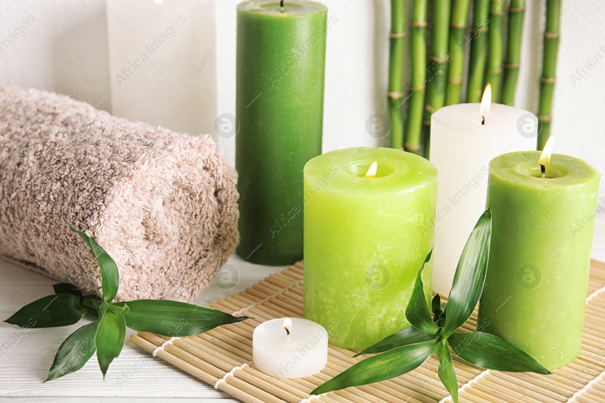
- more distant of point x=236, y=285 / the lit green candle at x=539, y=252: point x=236, y=285
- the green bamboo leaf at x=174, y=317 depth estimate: 21 inches
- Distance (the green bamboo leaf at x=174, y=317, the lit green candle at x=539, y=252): 8 inches
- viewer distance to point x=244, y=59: 24 inches
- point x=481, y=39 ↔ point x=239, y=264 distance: 9 inches
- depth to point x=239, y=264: 25 inches
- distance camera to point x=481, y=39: 27 inches
